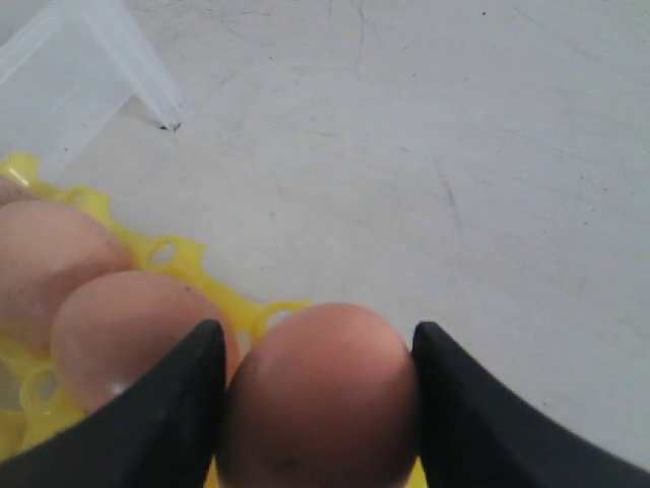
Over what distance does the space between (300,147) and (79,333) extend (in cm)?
13.8

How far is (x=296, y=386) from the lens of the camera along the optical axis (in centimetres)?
9.3

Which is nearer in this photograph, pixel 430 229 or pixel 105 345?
pixel 105 345

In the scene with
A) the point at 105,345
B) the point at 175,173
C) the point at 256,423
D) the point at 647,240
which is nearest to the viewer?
the point at 256,423

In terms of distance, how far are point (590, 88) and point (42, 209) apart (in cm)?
21.7

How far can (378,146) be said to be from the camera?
0.733 feet

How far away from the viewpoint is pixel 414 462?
3.90 inches

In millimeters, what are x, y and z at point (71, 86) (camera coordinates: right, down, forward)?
(-114, -62, 229)

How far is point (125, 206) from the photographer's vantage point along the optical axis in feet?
0.769

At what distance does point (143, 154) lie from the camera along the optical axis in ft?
0.823

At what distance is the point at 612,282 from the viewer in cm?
17.3

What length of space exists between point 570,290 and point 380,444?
0.114 metres

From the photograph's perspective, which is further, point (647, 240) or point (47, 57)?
point (47, 57)

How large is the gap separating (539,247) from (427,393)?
10.2cm

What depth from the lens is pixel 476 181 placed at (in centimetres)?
20.4

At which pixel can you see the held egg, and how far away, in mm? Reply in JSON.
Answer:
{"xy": [320, 397], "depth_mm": 91}

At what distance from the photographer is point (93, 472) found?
62mm

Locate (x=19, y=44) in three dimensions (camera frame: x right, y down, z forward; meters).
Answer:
(-0.121, -0.071, 0.201)
